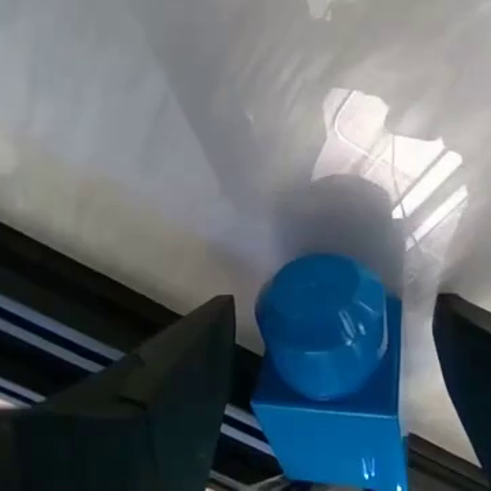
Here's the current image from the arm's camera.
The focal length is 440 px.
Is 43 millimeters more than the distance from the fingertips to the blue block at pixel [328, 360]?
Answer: Yes
